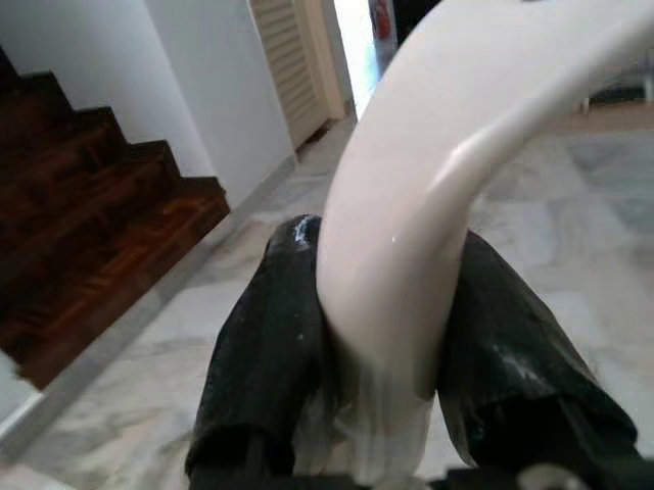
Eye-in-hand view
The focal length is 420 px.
Measured from the camera, the point at <344, 356> is 6 cm away.
By my estimate, the point at <404, 405> is 7 cm from the camera.
The camera depth at the point at <349, 384> is 6 cm.
Looking through the camera, the point at <362, 385> is about 7 cm away.
A straight line from the point at <130, 473> to the point at <349, 384> would be 108 cm long.
The nearer to the camera, of the point at <399, 414> and the point at <130, 473>, is the point at <399, 414>.
